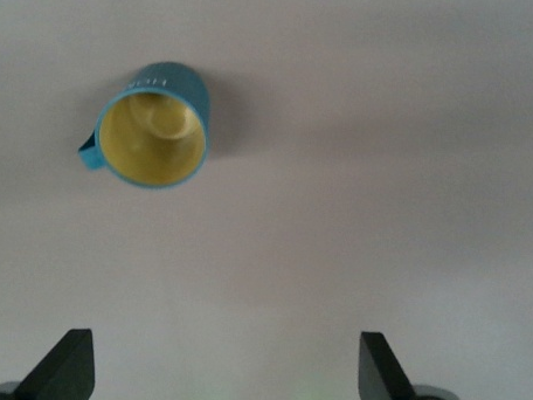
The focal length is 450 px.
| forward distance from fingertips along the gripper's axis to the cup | 28 cm. |
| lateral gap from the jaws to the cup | Left: 9 cm. |
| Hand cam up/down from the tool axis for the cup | Up. |
